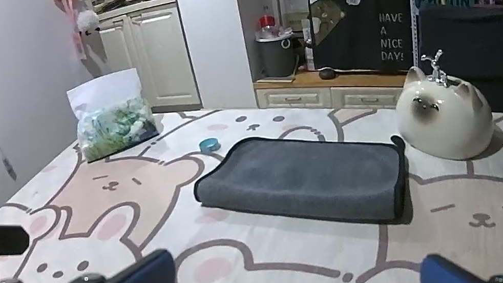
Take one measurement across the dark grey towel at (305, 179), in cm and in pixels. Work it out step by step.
Physical span ~ 30.5 cm
Endpoints: (197, 181), (406, 179)
Span in the image = sqrt((406 - 197)**2 + (181 - 179)**2) = 209 px
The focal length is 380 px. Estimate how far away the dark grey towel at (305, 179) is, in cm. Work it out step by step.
Distance from the camera = focal length * physical span / span in the image = 380 * 30.5 / 209 = 55.5 cm
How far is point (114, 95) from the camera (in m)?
0.761
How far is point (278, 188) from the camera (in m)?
0.552
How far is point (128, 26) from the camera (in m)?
2.451
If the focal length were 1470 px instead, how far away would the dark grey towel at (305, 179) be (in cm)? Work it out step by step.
Distance from the camera = focal length * physical span / span in the image = 1470 * 30.5 / 209 = 214.5 cm
